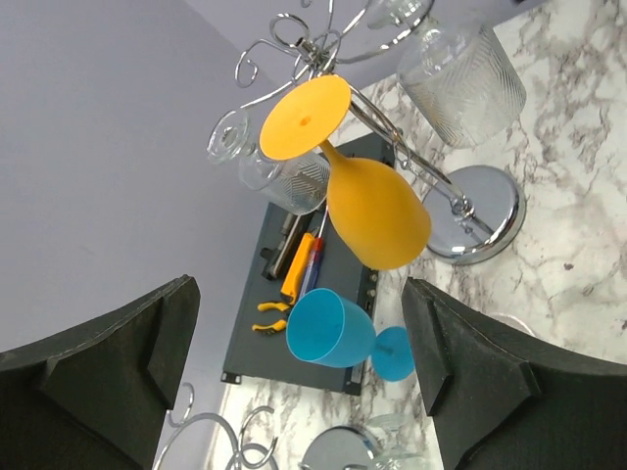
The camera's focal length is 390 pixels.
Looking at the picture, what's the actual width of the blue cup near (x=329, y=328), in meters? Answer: 0.101 meters
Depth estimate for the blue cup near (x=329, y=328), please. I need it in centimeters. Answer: 48.2 centimeters
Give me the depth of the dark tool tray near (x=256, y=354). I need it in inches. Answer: 25.9 inches
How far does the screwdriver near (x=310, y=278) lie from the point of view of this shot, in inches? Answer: 24.5 inches
